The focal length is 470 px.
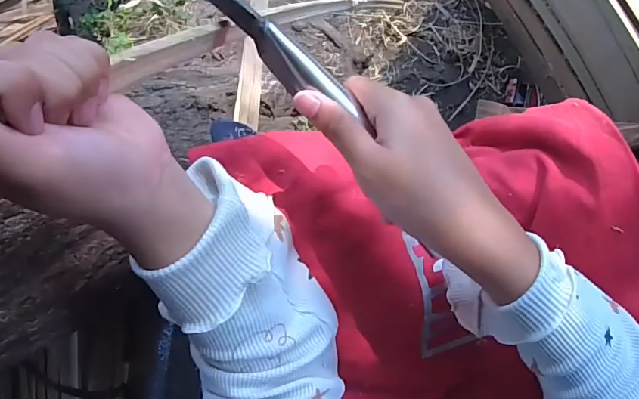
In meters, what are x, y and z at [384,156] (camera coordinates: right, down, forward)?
(0.036, -0.024, 0.256)

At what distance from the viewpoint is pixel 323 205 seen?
35.8cm

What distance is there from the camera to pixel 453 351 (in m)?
0.392

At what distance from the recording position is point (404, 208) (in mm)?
254

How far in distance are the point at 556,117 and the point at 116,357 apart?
623mm

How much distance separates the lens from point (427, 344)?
15.24 inches

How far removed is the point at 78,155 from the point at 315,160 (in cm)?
24.1

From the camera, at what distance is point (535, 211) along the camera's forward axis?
0.355 m

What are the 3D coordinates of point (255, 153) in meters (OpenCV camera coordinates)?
(-0.049, -0.035, 0.357)

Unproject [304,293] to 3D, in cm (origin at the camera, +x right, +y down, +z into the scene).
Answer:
(-1.0, 6.5, 32.2)

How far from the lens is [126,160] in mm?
169

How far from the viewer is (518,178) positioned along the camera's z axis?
372mm

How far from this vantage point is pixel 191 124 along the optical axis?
0.536 meters

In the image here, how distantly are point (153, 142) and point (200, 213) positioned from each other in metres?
0.054

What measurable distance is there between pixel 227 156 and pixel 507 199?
23.2cm

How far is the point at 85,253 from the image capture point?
317 mm
